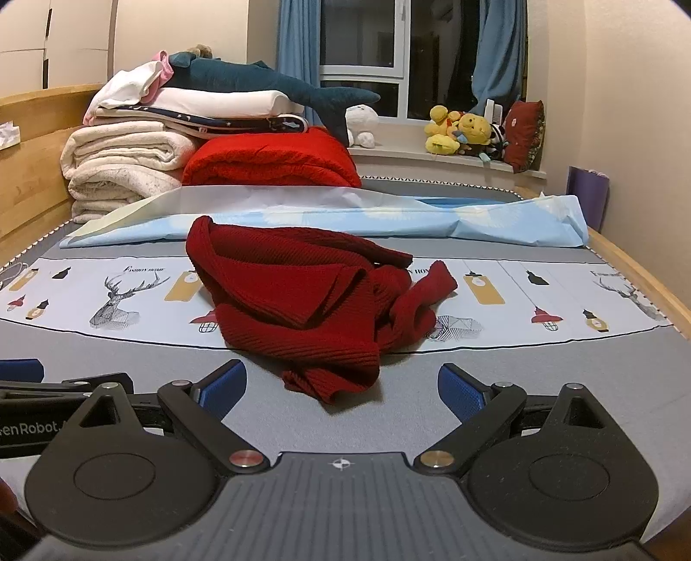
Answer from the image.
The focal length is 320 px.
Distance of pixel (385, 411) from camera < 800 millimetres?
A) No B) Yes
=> B
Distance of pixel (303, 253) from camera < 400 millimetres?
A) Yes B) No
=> B
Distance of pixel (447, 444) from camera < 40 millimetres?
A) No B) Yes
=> A
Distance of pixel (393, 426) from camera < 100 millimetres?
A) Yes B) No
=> B
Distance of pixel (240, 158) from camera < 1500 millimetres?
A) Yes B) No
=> A
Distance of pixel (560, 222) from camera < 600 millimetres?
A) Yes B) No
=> B
